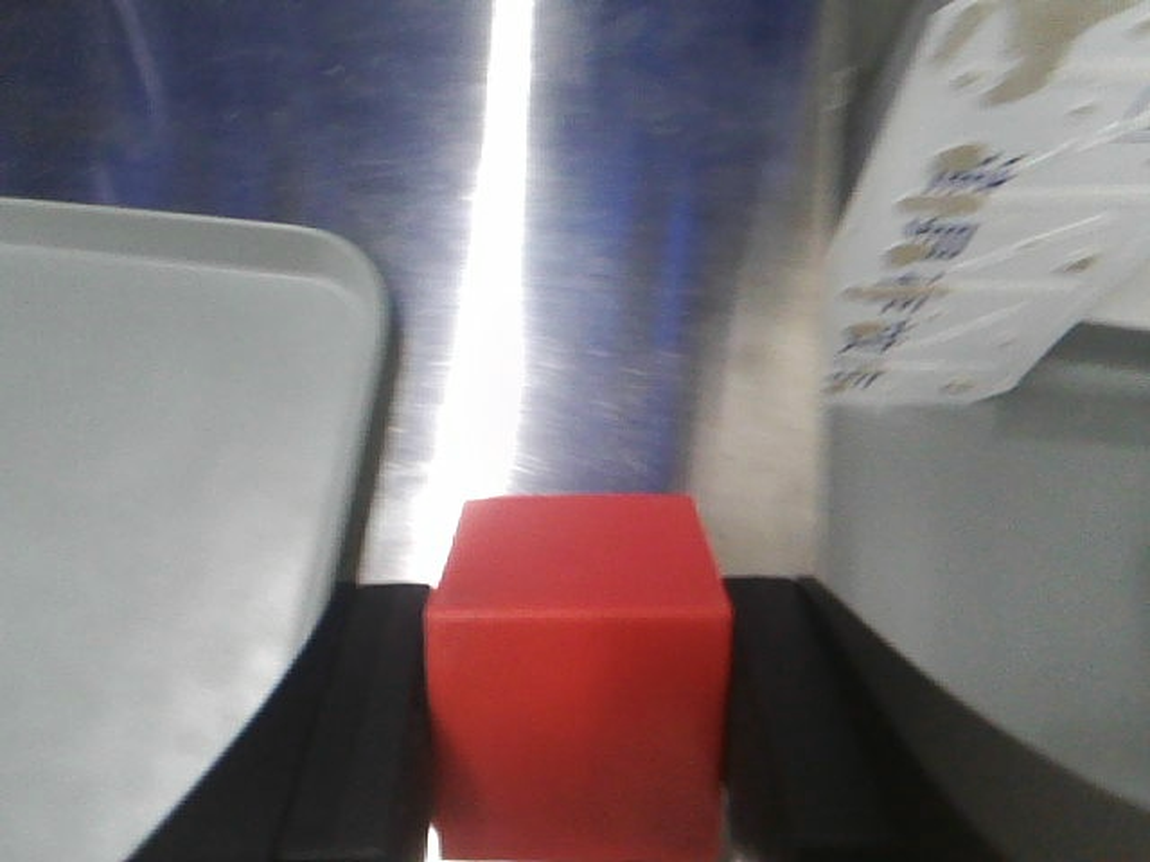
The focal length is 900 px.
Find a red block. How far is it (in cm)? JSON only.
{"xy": [581, 611], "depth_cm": 9.6}
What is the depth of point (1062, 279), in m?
0.879
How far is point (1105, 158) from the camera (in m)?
0.713
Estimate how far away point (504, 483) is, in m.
0.267
